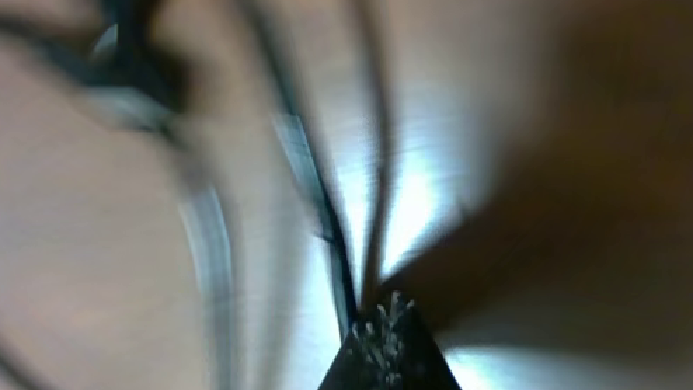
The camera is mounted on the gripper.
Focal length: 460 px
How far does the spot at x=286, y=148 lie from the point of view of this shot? The depth is 0.09 m.
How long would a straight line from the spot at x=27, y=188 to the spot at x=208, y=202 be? Approximately 0.07 m.
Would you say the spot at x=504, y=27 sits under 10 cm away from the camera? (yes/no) yes
